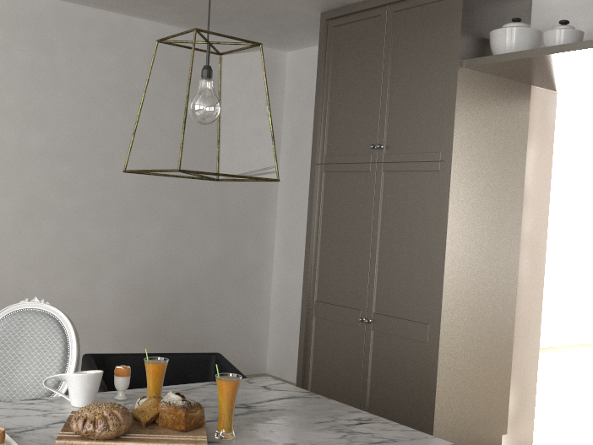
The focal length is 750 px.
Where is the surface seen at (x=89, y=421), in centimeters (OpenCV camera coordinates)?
(-49, 48, 177)

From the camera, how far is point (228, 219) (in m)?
5.26

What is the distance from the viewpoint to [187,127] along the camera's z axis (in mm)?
5023

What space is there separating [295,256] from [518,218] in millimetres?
1849

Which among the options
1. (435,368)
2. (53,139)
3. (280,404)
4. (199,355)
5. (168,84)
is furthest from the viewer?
(168,84)

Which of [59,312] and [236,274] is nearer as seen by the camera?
[59,312]

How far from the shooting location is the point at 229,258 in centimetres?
528

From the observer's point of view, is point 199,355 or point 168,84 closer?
point 199,355

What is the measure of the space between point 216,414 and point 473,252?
191cm

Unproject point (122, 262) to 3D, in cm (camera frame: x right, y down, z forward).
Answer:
(-112, 25, 477)

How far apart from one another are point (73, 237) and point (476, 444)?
8.57ft

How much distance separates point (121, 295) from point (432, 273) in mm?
2123

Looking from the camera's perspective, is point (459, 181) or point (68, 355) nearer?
point (68, 355)

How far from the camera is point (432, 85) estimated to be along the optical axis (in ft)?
12.2

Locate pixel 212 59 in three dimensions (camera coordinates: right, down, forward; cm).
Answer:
(-58, -112, 512)

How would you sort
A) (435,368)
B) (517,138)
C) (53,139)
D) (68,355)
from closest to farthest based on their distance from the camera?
(68,355)
(435,368)
(517,138)
(53,139)

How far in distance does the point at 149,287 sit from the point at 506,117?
2491mm

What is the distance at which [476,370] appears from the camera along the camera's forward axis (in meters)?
3.76

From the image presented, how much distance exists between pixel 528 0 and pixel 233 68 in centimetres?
235

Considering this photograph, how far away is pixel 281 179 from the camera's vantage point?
5.49m

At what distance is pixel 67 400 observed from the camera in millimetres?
2221

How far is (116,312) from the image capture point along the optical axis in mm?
4770

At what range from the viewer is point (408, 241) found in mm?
3803
